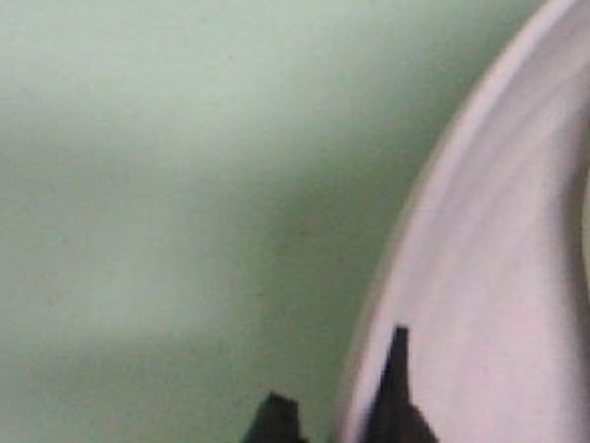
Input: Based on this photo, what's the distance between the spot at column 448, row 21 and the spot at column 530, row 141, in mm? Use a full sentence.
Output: As the crow flies, the spot at column 448, row 21 to the spot at column 530, row 141 is 64 millimetres.
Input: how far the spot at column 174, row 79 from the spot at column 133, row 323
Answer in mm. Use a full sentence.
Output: The estimated distance from the spot at column 133, row 323 to the spot at column 174, row 79 is 46 millimetres.
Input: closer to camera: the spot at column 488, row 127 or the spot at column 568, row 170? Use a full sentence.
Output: Of the spot at column 488, row 127 and the spot at column 568, row 170, the camera is closer to the spot at column 488, row 127.
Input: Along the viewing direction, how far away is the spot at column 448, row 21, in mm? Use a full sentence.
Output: The depth of the spot at column 448, row 21 is 215 millimetres.
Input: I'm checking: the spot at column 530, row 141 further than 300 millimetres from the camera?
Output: No.
